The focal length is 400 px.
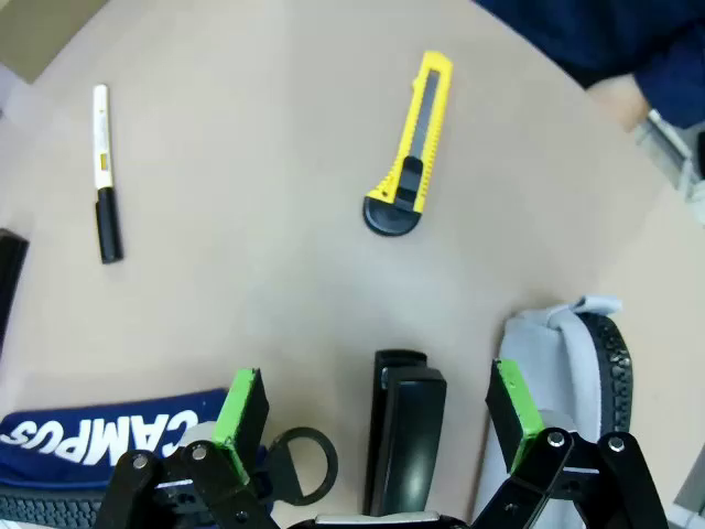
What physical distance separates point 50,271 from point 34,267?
1.6 cm

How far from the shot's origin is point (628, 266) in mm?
272

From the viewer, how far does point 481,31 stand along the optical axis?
0.28 metres

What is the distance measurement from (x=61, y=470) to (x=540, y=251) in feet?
1.15

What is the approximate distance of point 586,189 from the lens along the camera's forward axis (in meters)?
0.27

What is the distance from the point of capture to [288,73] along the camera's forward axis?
256 mm

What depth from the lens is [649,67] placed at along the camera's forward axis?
0.876 feet

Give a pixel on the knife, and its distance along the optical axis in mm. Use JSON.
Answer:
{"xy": [414, 160], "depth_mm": 248}

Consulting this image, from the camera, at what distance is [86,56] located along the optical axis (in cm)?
23.9

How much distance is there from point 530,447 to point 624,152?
0.31 metres

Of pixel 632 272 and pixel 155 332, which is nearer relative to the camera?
pixel 155 332

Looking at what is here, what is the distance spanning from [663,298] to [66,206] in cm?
47.8

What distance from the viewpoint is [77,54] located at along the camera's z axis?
9.39 inches

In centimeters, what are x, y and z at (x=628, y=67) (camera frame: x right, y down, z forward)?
(26.9, -20.0, 29.0)

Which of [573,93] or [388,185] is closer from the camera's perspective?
[388,185]

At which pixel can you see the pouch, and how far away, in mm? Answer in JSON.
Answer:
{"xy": [100, 434], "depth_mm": 200}

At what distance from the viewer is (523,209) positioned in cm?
26.5

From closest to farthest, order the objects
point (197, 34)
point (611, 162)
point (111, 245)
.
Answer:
1. point (111, 245)
2. point (197, 34)
3. point (611, 162)

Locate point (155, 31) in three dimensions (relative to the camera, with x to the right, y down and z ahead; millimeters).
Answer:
(-155, -189, 248)
